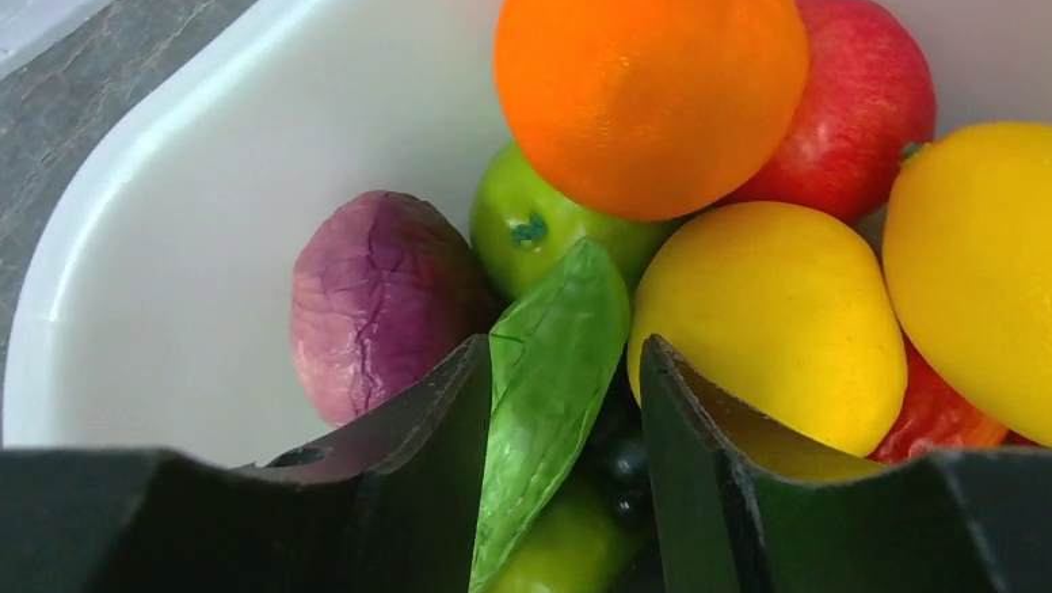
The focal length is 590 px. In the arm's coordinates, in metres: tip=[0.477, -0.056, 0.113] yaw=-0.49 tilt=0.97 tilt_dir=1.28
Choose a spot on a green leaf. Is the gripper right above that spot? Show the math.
Green leaf: pixel (549, 414)
Where the gripper would land: (566, 346)
Error right in the image ≈ -0.004 m
Error up in the image ≈ -0.018 m
Image right, in the arm's axes = (cos(yaw), sin(yaw)) = (cos(-0.49), sin(-0.49)) = (0.882, -0.471)
Image up, in the arm's axes = (-sin(yaw), cos(yaw)) = (0.471, 0.882)
Move = error right · image right + error up · image up = -0.004 · (0.882, -0.471) + (-0.018) · (0.471, 0.882) = (-0.012, -0.014) m
Goal = tip + move = (0.477, -0.056) + (-0.012, -0.014) = (0.465, -0.070) m
Distance to move = √((-0.012)² + (-0.014)²) = 0.018 m
Lined up (within 0.02 m)? 0.018 < 0.02, so yes
